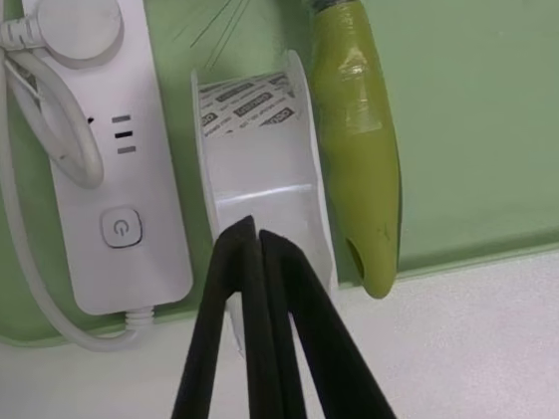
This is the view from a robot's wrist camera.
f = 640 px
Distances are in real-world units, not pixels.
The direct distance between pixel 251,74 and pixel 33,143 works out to 103 millimetres.
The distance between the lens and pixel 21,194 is 282 millimetres.
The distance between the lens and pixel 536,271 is 297 millimetres.
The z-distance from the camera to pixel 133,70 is 257 millimetres.
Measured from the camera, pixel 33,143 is 284 millimetres away.
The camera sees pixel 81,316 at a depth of 280 millimetres.
